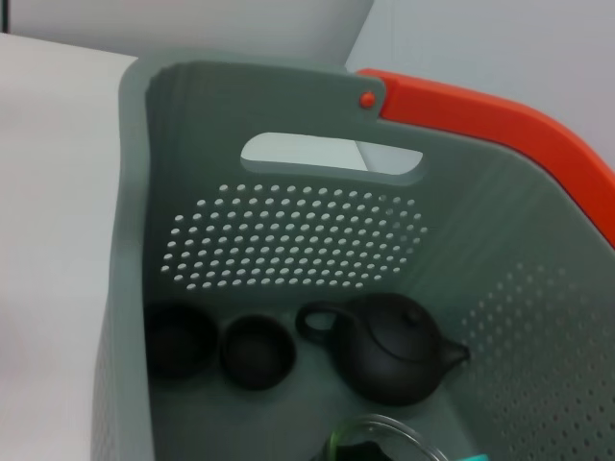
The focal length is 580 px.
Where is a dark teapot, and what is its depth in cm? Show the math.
Location: (389, 351)
Edge pixels: (345, 303), (433, 391)
Size in the image = sqrt((433 - 345)^2 + (391 - 303)^2) = 124 px
Actual size: about 8.0 cm
Depth = focal length * actual size / size in the image = 580 * 8.0 / 124 = 37.4 cm
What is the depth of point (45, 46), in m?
0.525
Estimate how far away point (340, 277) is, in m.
0.399
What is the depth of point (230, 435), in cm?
33.9
